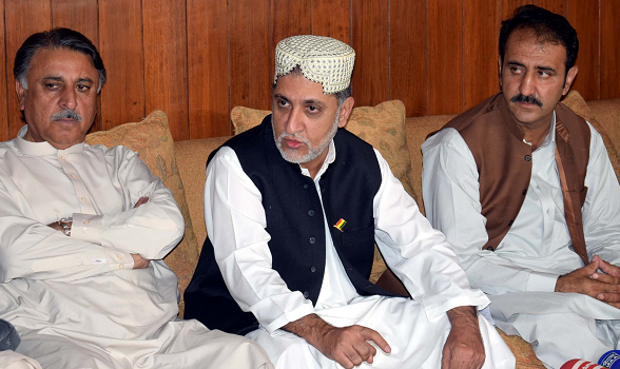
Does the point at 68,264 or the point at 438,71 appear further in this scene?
the point at 438,71

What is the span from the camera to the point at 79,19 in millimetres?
2944

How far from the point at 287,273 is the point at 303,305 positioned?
0.22 meters

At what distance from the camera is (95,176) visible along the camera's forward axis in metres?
2.51

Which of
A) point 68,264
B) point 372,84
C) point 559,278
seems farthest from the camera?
point 372,84

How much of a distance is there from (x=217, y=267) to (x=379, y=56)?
5.35 feet

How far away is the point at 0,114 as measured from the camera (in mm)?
2882

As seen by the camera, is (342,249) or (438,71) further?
(438,71)

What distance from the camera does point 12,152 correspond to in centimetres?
242

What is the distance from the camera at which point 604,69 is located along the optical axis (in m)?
4.33

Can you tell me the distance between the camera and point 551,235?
9.67 ft

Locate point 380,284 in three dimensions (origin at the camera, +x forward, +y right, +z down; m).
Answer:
(2.84, 0.27, 0.39)

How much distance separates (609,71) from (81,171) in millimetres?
3220

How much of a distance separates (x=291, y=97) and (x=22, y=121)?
1.23 meters

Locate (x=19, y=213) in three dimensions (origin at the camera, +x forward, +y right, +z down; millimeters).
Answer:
(2227, -884, 88)

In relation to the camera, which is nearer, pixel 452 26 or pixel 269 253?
pixel 269 253

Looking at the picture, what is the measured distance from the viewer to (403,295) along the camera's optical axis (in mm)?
2623

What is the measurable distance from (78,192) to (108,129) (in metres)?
0.72

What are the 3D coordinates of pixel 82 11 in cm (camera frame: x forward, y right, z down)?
(295, -91, -70)

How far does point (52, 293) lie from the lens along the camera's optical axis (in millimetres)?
2193

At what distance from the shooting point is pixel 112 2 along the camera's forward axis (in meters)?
3.00

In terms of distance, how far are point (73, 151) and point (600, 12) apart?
3.15 metres

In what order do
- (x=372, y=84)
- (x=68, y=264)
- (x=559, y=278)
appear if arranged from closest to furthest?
(x=68, y=264) → (x=559, y=278) → (x=372, y=84)
